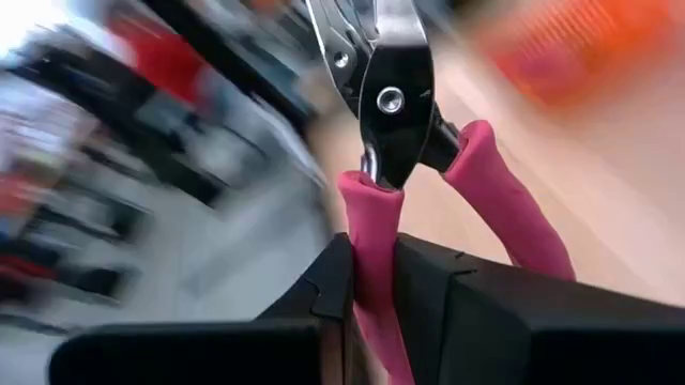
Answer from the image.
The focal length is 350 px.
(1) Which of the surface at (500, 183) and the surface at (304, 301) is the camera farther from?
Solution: The surface at (500, 183)
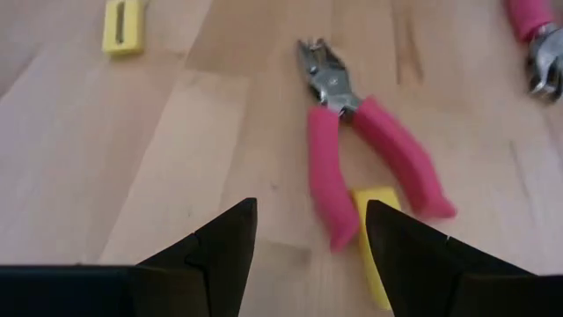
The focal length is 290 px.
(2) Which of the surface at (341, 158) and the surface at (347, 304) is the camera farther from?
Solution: The surface at (341, 158)
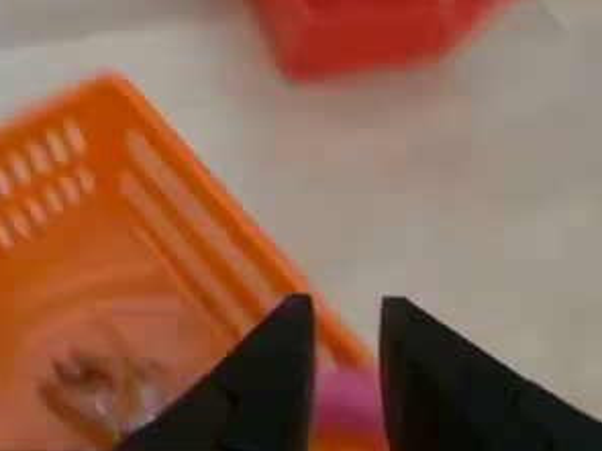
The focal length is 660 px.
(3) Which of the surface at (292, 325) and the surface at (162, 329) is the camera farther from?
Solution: The surface at (162, 329)
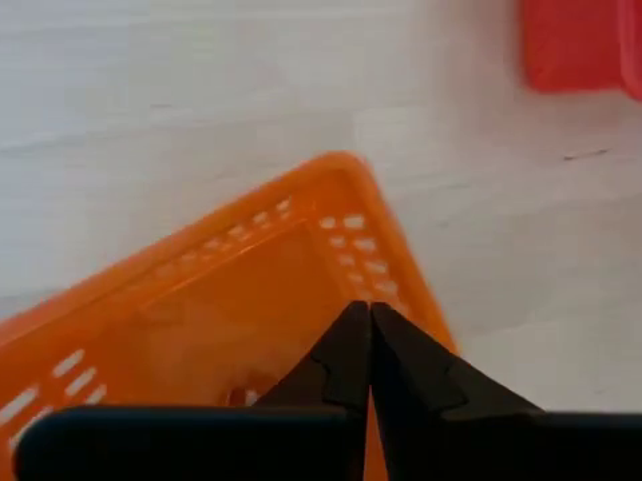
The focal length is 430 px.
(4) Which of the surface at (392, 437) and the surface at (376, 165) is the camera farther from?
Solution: The surface at (376, 165)
